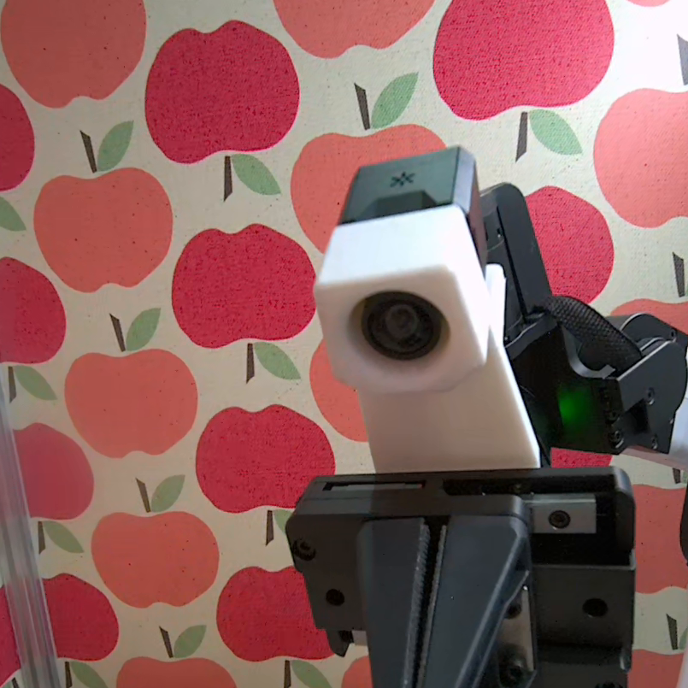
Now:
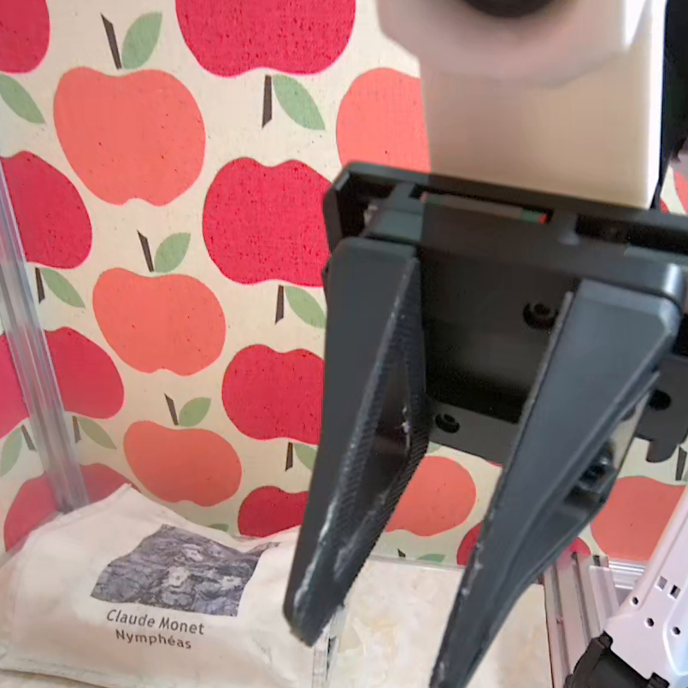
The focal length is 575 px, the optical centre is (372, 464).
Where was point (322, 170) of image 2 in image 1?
[300, 410]
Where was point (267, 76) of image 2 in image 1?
[249, 344]
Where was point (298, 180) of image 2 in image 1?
[280, 420]
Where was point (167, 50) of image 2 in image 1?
[164, 334]
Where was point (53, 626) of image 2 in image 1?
out of view
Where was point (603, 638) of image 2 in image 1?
out of view
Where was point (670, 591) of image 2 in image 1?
out of view
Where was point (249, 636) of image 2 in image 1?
out of view
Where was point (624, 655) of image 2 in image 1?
out of view
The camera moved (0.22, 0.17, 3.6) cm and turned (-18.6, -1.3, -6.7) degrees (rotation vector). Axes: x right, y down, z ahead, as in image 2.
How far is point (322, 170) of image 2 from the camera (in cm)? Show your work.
Same point in image 1: (300, 410)
Lens distortion: small, but non-square pixels can throw off triangulation
Depth ≈ 63.4 cm
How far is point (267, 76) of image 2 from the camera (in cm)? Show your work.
Same point in image 1: (249, 344)
Lens distortion: small, but non-square pixels can throw off triangulation
Depth ≈ 60.3 cm
